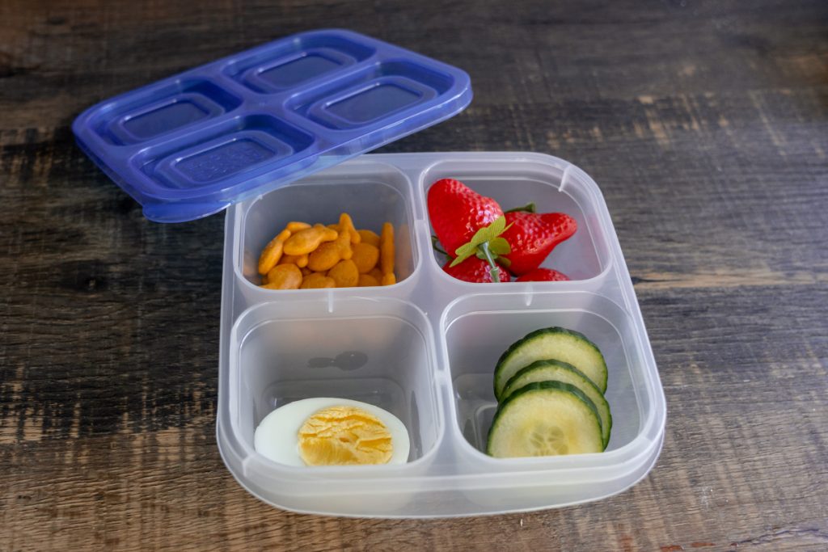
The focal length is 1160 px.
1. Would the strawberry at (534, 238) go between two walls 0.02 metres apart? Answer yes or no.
no
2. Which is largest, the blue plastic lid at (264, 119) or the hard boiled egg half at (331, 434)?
Probably the blue plastic lid.
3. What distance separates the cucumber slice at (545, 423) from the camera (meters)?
Roughly 0.430 metres from the viewpoint.
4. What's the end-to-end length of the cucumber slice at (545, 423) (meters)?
Around 0.041 metres, longest side.
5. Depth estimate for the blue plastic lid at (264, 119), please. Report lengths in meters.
About 0.511 metres from the camera.
